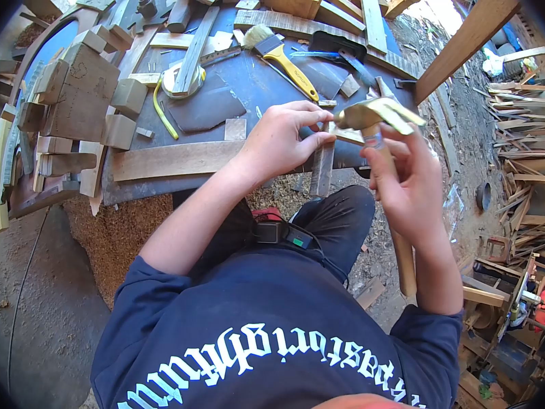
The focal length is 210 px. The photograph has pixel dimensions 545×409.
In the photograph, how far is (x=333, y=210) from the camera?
631mm

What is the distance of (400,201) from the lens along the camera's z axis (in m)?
0.18

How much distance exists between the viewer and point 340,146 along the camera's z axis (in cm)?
33.2

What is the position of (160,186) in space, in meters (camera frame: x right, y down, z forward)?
(-0.178, -0.030, 0.299)

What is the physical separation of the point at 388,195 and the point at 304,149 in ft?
0.41

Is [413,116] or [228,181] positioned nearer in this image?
[413,116]

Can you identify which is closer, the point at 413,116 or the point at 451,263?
the point at 413,116

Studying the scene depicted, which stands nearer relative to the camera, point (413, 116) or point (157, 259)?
point (413, 116)

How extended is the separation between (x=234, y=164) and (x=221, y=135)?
7.6 cm

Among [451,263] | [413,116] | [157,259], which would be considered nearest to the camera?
[413,116]

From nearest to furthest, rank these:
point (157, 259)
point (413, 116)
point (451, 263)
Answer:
point (413, 116) < point (451, 263) < point (157, 259)

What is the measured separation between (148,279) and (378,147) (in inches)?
13.10

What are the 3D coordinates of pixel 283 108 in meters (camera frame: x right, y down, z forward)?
(0.013, -0.117, 0.238)

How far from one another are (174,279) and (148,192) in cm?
14.7

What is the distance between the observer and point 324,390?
11.8cm

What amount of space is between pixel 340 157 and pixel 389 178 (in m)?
0.15

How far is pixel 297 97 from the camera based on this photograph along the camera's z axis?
31.5cm

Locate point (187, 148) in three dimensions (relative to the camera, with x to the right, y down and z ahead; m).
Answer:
(-0.129, -0.086, 0.292)

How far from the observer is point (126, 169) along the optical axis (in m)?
0.28

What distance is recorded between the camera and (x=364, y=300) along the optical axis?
1.22 meters

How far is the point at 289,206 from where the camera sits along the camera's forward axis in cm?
108.8

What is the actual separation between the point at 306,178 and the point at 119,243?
3.471 feet

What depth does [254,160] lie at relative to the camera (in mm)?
249
